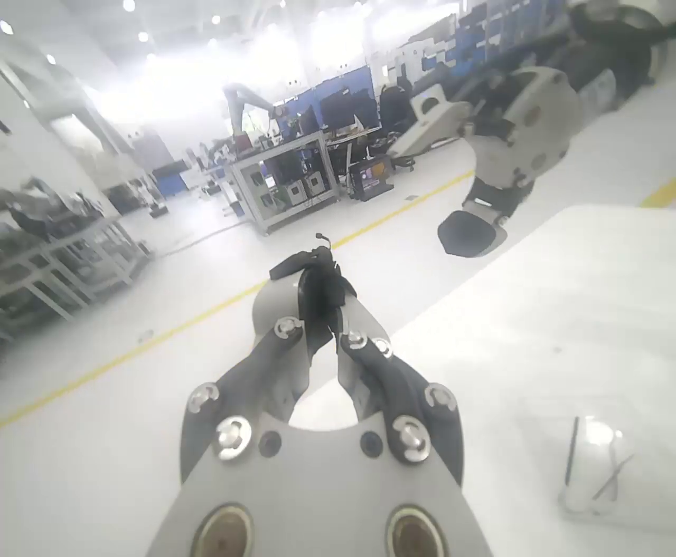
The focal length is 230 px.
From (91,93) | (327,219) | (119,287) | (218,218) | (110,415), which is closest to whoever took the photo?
(110,415)

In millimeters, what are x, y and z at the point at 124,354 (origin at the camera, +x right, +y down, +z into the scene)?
(-1610, 625, 1895)

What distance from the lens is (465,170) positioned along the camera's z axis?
2798 mm

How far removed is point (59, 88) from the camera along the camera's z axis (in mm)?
5341

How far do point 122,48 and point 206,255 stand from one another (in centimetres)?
670.0

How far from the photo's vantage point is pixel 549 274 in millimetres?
450

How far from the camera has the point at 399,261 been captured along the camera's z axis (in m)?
1.750

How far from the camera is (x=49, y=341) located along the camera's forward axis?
8.350 feet

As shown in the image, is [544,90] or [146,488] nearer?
[544,90]

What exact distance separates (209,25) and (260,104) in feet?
19.526

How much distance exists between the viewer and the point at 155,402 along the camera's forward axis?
138.9 cm

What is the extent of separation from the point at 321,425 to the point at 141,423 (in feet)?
4.905

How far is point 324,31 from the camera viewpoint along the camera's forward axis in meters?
5.886

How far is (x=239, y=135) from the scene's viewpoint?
2.912 meters

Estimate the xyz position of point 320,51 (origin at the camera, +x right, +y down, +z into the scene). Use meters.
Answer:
(-0.111, -5.791, 6.073)

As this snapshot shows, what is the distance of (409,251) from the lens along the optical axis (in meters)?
1.801

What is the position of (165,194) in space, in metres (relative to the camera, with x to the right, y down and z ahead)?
(-4.735, -2.417, 6.971)

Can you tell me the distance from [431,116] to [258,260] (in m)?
2.520

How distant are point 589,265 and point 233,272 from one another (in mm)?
2574

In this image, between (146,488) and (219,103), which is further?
(219,103)

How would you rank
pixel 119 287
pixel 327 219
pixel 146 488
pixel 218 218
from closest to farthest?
pixel 146 488
pixel 327 219
pixel 119 287
pixel 218 218

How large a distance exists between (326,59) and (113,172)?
248.37 inches

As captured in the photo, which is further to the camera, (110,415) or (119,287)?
(119,287)
